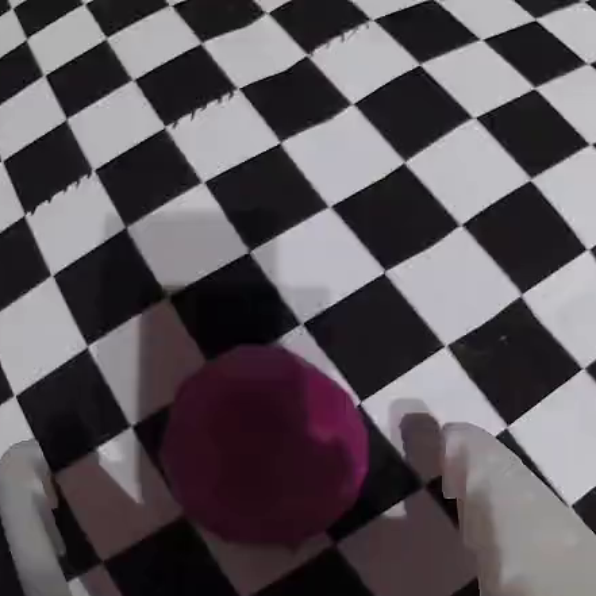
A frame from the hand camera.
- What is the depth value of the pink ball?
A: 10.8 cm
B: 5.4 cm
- A
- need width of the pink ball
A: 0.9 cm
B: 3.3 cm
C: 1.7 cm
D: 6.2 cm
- B
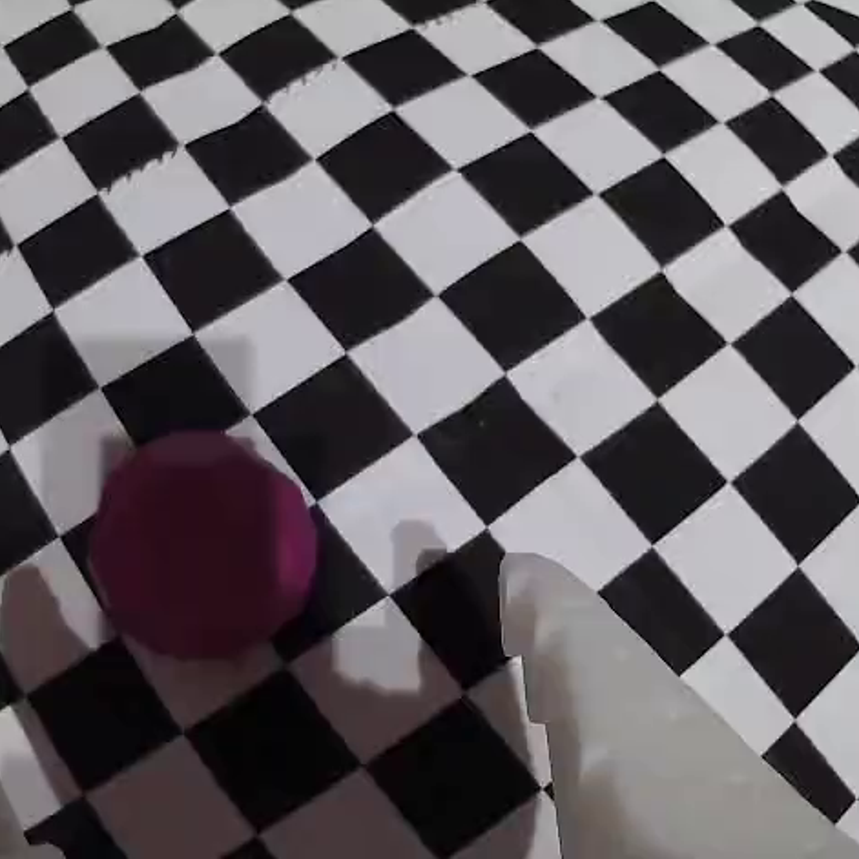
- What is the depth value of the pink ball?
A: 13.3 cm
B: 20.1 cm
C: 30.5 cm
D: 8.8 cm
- A
